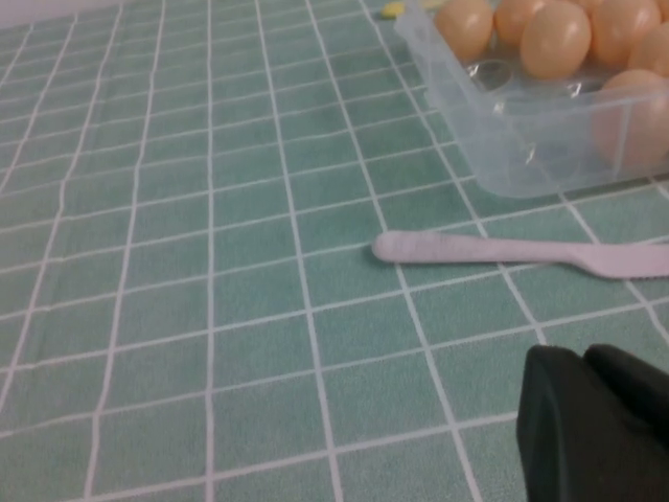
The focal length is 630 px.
Question: I'd like the distance from the camera to the pink knife at (502, 251).
Answer: 313 mm

Question: What's the distance to the spot at pixel (193, 479) from the camera position?
Answer: 250 mm

Question: Which is nearest the camera out of the spot at pixel (247, 396) and the spot at pixel (18, 347)?
Answer: the spot at pixel (247, 396)

